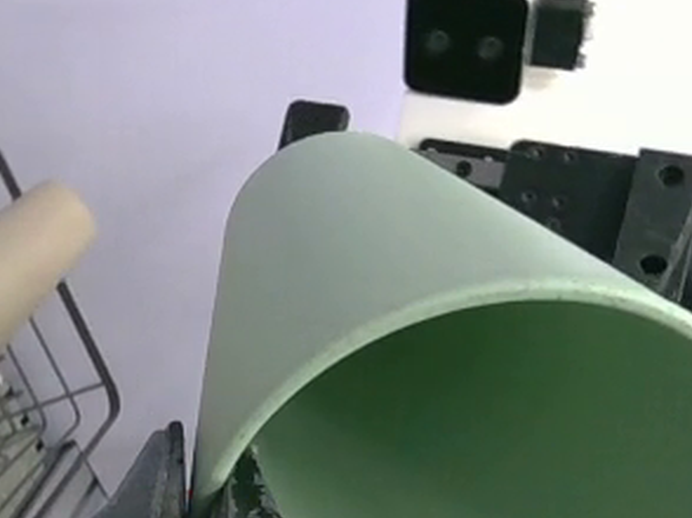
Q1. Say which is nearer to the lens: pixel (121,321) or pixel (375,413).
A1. Pixel (375,413).

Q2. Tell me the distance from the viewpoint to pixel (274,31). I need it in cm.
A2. 77.3 cm.

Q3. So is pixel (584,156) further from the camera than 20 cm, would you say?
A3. Yes.

